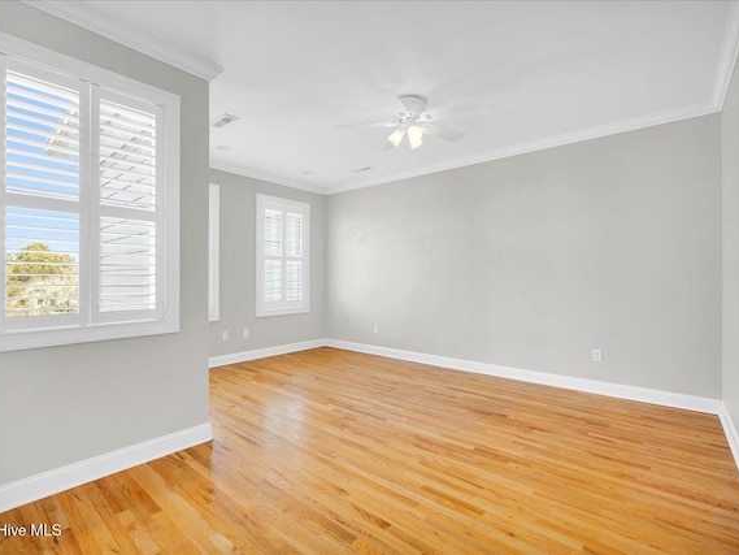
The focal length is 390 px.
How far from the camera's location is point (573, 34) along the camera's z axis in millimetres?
2485

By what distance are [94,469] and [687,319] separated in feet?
15.6

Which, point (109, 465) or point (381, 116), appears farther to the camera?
point (381, 116)

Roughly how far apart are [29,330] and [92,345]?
0.32 meters

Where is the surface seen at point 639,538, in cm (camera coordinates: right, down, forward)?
(124, 120, 185)

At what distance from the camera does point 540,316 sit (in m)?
4.46

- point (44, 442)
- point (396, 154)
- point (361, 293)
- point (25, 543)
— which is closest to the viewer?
point (25, 543)

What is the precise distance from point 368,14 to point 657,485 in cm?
319

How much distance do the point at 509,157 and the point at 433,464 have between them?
3.62 m

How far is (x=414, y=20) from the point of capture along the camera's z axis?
7.62 feet

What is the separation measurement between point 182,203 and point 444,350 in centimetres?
376

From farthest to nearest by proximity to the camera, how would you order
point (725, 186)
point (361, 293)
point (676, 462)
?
point (361, 293) > point (725, 186) > point (676, 462)

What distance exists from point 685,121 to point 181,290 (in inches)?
178

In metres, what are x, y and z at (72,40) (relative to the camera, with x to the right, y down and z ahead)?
(-1.70, -1.35, 2.21)

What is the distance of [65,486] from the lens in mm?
2170

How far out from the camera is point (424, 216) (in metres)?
5.51

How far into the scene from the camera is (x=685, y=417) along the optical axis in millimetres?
3399

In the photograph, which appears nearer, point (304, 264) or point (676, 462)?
point (676, 462)

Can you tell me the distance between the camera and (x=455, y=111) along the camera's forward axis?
11.7 ft

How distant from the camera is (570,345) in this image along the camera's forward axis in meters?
4.26

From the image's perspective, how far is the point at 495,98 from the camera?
3337 mm

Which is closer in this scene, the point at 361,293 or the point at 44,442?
the point at 44,442

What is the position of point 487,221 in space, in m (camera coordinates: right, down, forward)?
(1.45, -0.69, 4.90)
